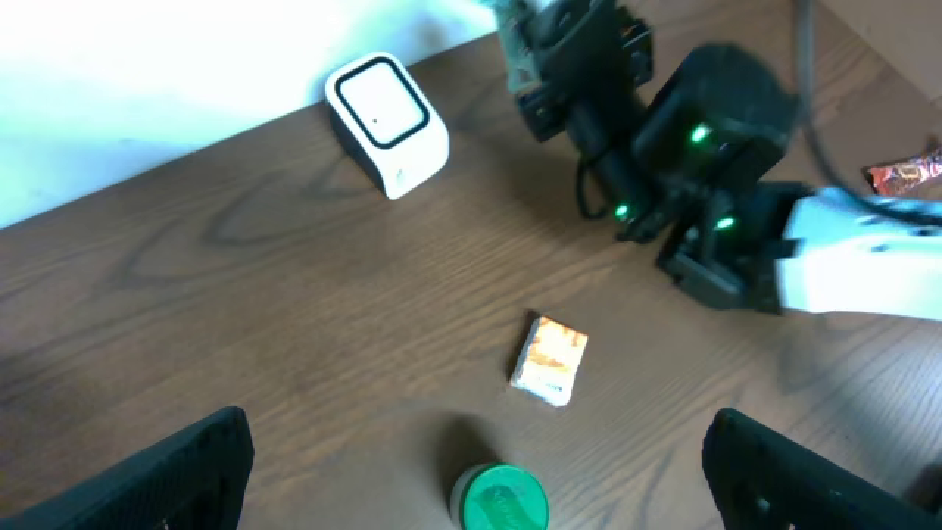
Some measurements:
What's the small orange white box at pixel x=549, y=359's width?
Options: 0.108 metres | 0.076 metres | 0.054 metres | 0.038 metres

0.054 metres

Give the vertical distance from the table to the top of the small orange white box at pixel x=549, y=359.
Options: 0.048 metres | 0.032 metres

0.032 metres

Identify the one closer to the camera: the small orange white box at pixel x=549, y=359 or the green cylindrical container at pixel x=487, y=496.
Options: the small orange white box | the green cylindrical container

the green cylindrical container

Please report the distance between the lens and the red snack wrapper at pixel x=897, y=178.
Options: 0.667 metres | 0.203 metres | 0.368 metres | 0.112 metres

0.667 metres

